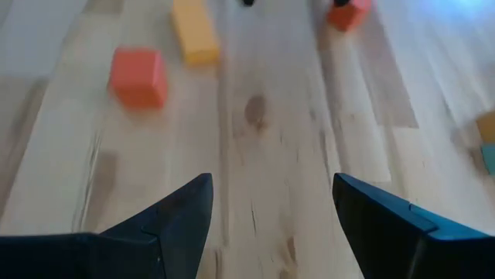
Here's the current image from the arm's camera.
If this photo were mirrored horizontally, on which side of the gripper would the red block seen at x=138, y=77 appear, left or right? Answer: Right
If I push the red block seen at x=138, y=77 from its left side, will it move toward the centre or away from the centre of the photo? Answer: Toward the centre
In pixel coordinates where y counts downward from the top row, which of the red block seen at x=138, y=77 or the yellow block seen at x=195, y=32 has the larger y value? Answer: The red block
